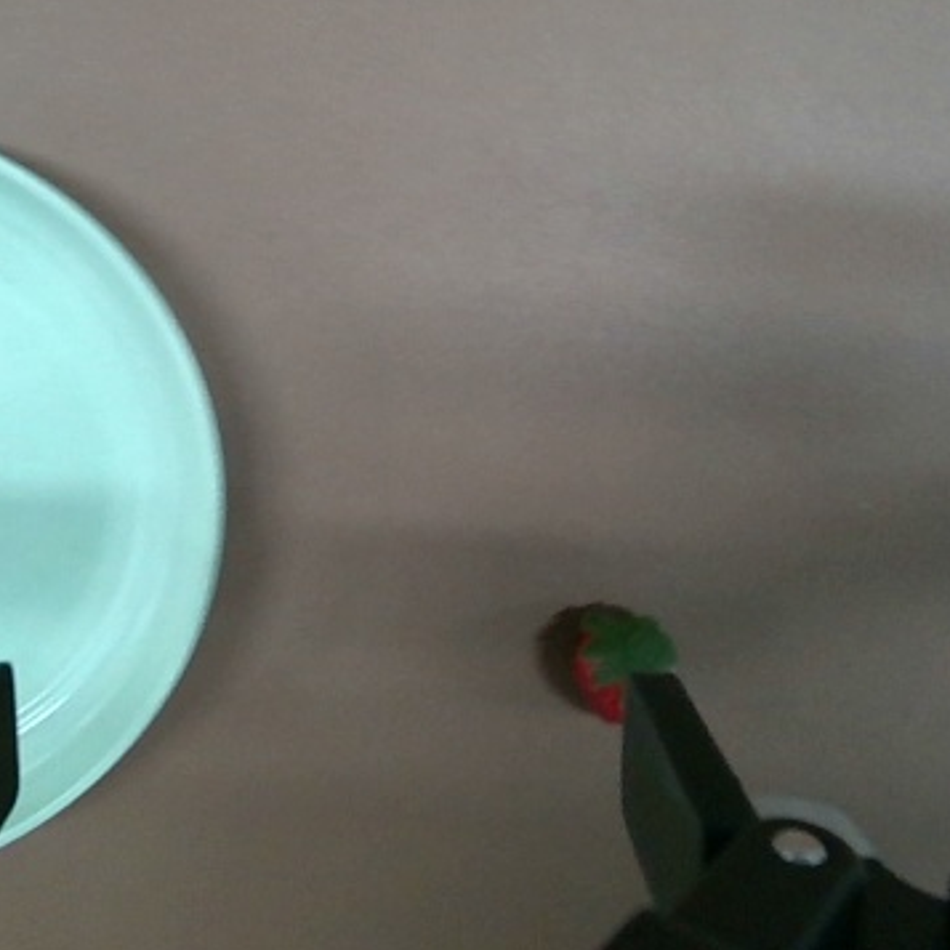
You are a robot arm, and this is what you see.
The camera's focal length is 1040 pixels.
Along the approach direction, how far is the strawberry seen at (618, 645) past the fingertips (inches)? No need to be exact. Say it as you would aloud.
Five inches
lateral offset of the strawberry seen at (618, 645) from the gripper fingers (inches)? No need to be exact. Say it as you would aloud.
Right: three inches
